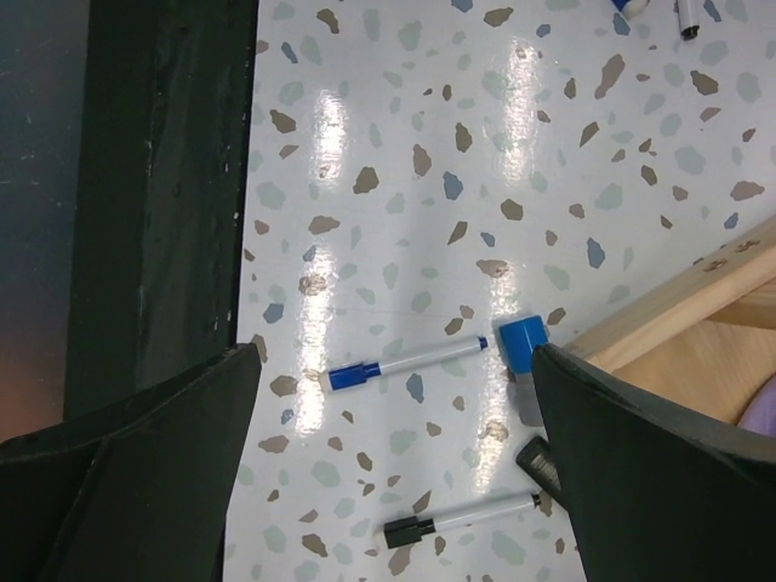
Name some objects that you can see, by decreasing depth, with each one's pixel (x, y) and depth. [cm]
black marker: [398, 534]; 31.0 cm
blue marker: [337, 380]; 30.9 cm
wooden box: [703, 341]; 30.2 cm

